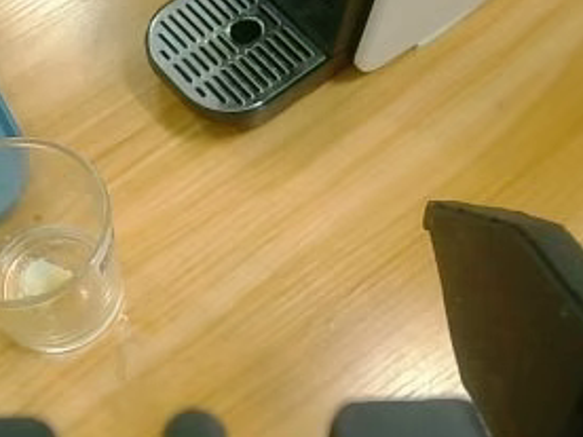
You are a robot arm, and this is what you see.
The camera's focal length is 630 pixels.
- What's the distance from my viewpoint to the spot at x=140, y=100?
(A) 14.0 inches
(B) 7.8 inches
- A
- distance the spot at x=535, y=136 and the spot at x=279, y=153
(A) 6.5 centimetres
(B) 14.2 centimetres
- B
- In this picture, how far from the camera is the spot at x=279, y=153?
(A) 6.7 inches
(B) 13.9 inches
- B
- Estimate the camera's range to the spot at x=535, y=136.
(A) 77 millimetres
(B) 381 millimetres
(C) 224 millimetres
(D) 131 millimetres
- B
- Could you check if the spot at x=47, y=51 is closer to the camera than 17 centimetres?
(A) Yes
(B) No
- B
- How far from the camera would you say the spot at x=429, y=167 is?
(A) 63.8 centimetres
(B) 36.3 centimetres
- B
